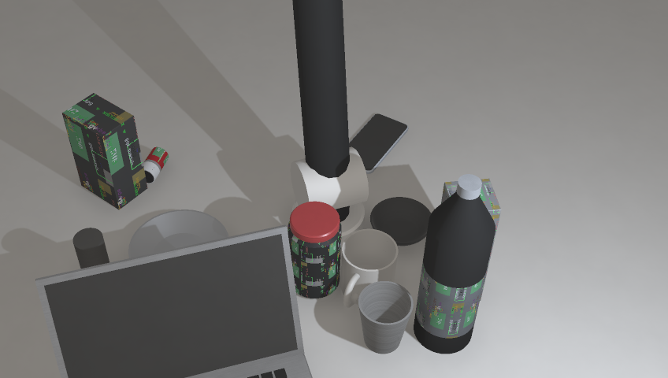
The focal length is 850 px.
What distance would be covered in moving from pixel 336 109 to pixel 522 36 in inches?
28.93

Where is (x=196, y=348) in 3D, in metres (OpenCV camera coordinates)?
(-0.191, 0.221, 1.181)

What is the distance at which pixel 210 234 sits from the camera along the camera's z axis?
4.579 feet

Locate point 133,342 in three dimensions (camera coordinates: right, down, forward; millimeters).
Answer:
(-271, 207, 1150)

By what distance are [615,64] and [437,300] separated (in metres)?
0.849

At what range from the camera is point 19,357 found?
1234 millimetres

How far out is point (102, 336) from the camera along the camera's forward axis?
1.135m

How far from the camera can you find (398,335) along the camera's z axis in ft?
4.002

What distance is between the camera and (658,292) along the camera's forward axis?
1.341m

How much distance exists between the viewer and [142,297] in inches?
44.56

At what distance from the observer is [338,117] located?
1263 millimetres

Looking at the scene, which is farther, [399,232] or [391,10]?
[391,10]

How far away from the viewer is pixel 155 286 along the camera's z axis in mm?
1132

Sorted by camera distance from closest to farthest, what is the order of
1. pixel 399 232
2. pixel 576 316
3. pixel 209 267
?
pixel 209 267 < pixel 576 316 < pixel 399 232

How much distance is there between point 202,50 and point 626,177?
2.883 feet

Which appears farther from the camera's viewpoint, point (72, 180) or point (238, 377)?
point (72, 180)

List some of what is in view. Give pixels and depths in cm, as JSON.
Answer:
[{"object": "phone", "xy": [377, 140], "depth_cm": 157.1}, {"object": "bottle", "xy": [454, 268], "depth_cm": 111.6}, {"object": "battery", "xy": [154, 164], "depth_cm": 148.3}, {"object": "cup", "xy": [384, 309], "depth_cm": 126.6}]

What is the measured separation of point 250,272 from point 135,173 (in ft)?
1.234
